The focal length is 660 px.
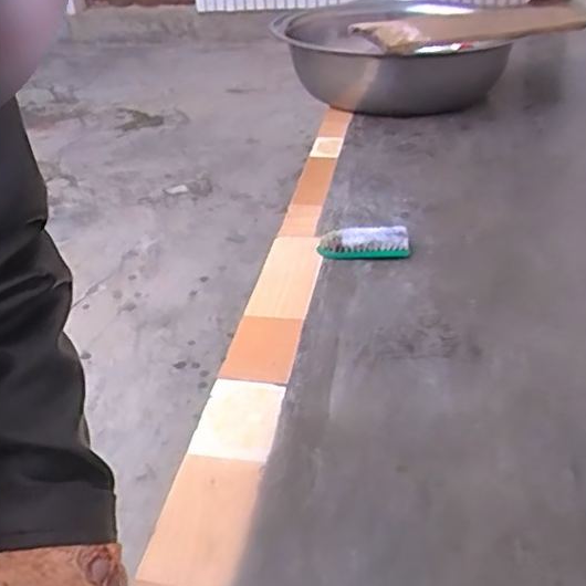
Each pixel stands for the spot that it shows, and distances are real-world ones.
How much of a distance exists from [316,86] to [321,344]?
1.018m

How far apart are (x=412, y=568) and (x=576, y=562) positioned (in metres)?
0.138

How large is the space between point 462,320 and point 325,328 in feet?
0.644

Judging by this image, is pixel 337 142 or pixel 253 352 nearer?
pixel 253 352

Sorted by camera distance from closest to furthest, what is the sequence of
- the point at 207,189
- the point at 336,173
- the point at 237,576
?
the point at 237,576 < the point at 336,173 < the point at 207,189

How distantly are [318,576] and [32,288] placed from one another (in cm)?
38.6

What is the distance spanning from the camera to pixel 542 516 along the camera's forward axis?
23.09 inches

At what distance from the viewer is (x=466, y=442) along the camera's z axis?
2.137 ft

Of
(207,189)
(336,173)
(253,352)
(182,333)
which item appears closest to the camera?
(253,352)

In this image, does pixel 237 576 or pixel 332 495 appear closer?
pixel 237 576

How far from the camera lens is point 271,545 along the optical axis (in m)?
0.565

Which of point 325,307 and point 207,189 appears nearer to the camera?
point 325,307

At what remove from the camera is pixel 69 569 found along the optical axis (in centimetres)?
25.1

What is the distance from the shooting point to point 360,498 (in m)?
0.611

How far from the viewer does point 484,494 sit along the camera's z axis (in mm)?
605

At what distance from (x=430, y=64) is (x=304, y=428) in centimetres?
101.0

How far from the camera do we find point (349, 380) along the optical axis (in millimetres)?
762

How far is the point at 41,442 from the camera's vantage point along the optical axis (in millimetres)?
253

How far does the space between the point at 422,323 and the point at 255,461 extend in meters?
0.306

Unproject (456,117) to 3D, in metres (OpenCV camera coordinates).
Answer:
(0.375, -0.403, 1.516)

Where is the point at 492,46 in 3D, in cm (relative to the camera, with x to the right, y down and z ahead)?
(42.3, -52.1, 139.8)

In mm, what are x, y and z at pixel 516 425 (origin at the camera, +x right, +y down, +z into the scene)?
(231, 136, 679)

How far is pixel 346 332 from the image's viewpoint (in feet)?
2.704
